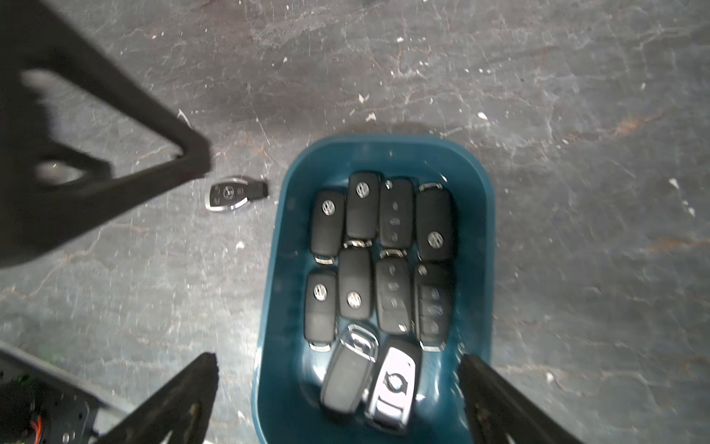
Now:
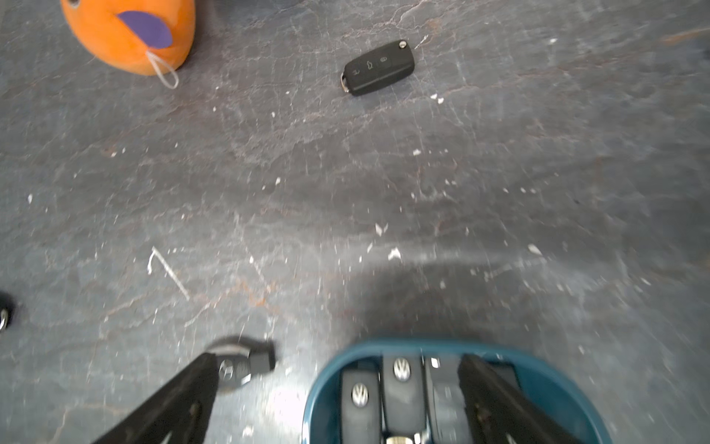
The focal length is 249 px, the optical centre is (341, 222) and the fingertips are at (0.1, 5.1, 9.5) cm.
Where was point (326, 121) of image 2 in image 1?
[330, 13]
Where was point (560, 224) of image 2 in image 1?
[505, 97]
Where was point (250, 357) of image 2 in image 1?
[248, 185]
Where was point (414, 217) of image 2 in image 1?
[391, 89]
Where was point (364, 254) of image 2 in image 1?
[347, 117]
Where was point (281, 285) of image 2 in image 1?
[278, 139]
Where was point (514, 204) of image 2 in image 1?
[471, 81]
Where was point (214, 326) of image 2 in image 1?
[222, 169]
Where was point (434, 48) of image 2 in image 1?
out of view
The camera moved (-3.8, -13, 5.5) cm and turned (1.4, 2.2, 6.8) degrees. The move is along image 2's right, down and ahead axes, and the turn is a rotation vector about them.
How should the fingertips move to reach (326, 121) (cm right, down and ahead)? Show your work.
Same point in image 1: (330, 13)
Lens distortion: small, but non-square pixels can throw off triangulation
Depth ≈ 25.1 cm
Right of the camera ≈ -1.5 cm
Down from the camera ≈ -9.5 cm
From the fingertips = (right, down, depth) - fingertips = (-1.5, -9.5, 25.1) - (0.1, 5.1, 9.5) = (-1.6, -14.6, 15.6) cm
Between the fingers? no
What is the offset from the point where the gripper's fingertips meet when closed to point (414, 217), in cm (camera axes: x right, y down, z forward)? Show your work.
Same point in image 1: (391, 89)
Lens distortion: small, but non-square pixels can throw off triangulation
Depth ≈ 22.3 cm
Right of the camera = (x - centre x) × depth / focal length = (414 - 341) × 22.3 / 249 = 6.5 cm
Down from the camera = (y - centre y) × depth / focal length = (217 - 222) × 22.3 / 249 = -0.4 cm
From the fingertips = (right, down, depth) - fingertips = (6.5, -0.4, 22.3) - (0.1, 5.1, 9.5) = (6.4, -5.5, 12.8) cm
Between the fingers? no
